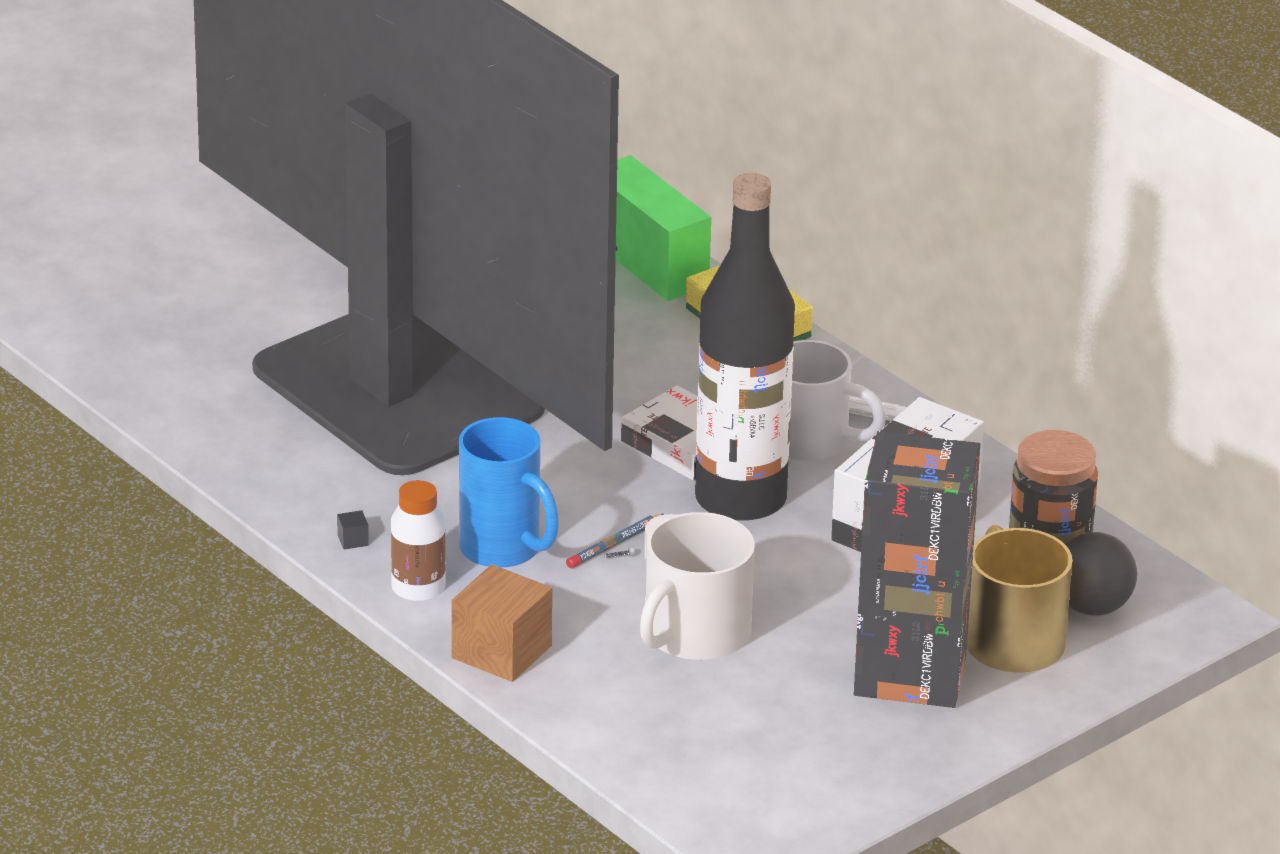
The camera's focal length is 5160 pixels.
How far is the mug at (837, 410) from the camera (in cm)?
432.5
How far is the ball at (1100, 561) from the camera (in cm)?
409.0
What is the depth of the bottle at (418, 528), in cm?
430.0
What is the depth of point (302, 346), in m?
4.407
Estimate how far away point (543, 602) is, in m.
4.040
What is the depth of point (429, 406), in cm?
433.5
